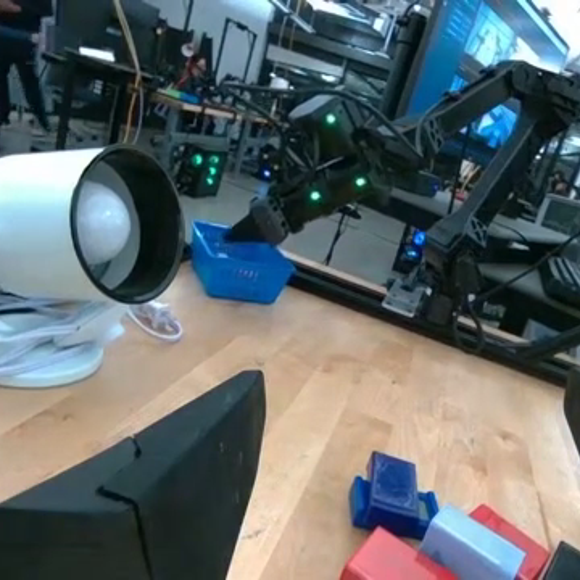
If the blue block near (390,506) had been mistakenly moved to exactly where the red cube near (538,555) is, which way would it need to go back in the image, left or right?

left

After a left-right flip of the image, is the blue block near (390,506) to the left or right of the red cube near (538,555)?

right

